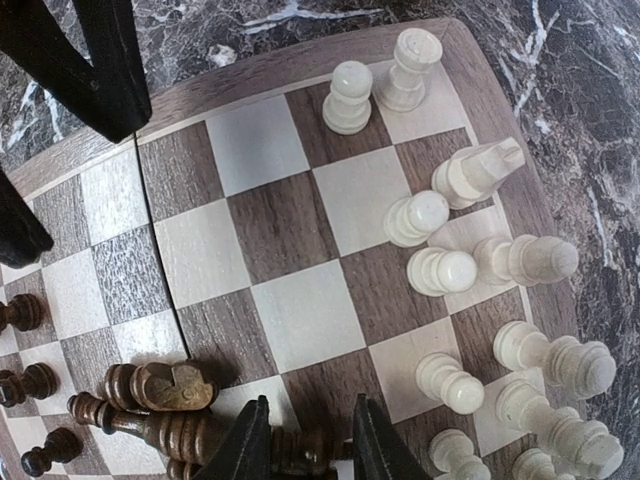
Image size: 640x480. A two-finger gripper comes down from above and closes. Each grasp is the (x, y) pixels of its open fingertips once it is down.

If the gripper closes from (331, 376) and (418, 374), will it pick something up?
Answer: No

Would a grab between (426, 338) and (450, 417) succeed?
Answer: Yes

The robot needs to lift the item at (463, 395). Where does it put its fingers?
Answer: [[400, 382], [478, 374]]

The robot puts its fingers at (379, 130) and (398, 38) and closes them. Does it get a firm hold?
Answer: No

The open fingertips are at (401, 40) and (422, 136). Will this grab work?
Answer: Yes

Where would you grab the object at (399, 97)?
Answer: [[392, 21], [411, 163]]

